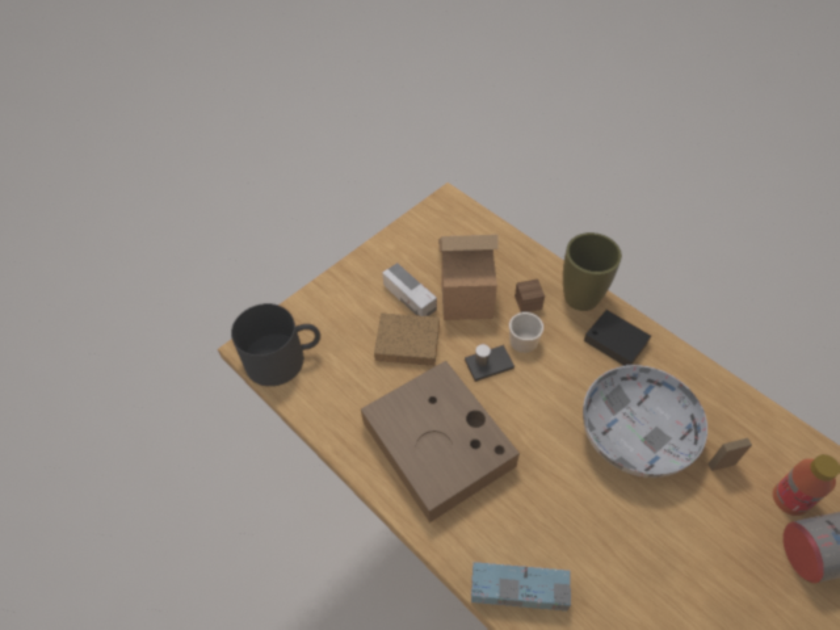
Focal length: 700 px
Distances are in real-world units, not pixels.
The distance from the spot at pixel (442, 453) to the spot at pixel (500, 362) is 192 millimetres.
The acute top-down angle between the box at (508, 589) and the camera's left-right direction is 5°.
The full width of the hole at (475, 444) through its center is 16 millimetres.
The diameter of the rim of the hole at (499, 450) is 15 millimetres.
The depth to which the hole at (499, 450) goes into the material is 16 millimetres.
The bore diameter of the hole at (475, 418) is 28 millimetres.
